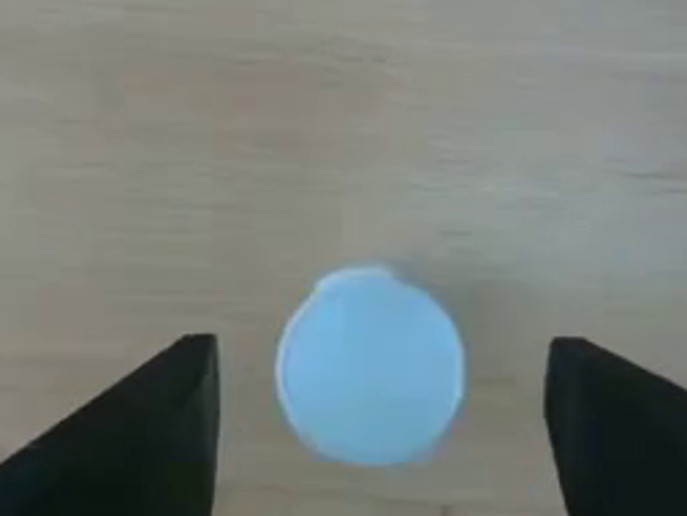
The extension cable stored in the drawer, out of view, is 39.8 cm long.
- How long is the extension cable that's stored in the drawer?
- The extension cable is 39.8 cm long.
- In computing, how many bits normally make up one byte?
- One byte is normally made up of eight bits.
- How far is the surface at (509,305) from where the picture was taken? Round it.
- 18 cm.
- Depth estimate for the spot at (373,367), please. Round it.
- 12 cm.
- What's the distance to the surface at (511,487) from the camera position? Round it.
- 18 cm.
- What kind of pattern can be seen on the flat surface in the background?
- Faint, streaky wood grain
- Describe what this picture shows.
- A round, pale blue object that looks like a lid or cap sits on a light wooden surface between two black gripper fingers.
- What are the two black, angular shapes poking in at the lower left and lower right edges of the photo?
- They are the fingers of a gripper.
